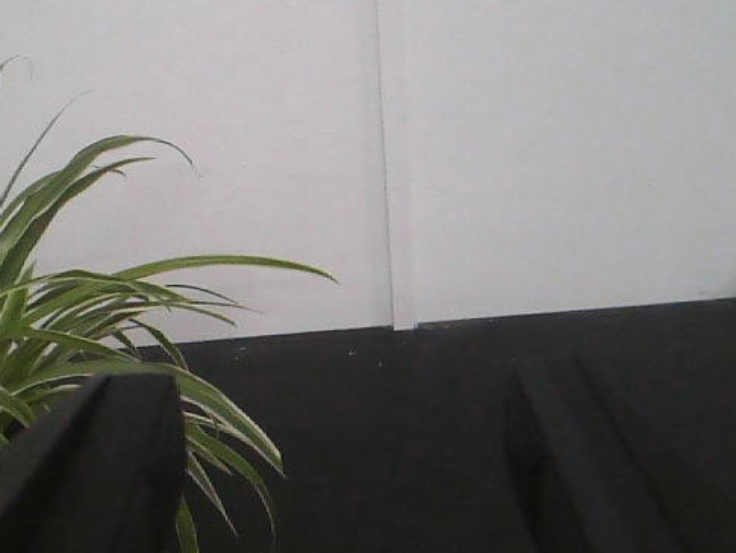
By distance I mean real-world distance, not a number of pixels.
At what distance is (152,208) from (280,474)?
33.7 cm

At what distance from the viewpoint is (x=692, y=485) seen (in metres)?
0.087

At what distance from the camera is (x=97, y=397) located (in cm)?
10.6

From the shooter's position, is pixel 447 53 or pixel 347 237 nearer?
pixel 447 53

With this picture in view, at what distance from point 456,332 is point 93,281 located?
1.652 ft

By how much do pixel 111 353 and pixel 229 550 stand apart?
0.204 m

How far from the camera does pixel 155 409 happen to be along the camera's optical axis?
105 millimetres

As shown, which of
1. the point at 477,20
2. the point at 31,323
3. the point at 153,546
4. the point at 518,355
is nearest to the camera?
the point at 153,546

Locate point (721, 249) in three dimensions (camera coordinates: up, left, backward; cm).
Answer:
(3.3, -41.4, -89.7)

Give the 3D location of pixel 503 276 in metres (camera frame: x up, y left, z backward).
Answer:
(0.000, -0.160, -0.890)

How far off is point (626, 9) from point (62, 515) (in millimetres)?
813

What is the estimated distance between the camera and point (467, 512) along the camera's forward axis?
0.613m

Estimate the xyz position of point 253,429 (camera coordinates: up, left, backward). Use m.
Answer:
(-0.105, 0.078, -0.518)

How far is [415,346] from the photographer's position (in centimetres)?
85.4

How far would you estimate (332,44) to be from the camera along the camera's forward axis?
76.5cm

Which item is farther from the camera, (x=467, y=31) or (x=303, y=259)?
(x=303, y=259)

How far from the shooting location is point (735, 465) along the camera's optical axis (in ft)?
2.132

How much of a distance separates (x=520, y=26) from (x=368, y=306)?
1.171ft

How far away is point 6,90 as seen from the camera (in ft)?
2.484

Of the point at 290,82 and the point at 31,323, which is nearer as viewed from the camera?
the point at 31,323

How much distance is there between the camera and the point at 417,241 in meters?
0.864

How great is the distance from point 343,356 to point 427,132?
266mm

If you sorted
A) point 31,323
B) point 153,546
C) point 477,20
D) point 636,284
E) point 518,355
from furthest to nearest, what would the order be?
point 636,284, point 518,355, point 477,20, point 31,323, point 153,546
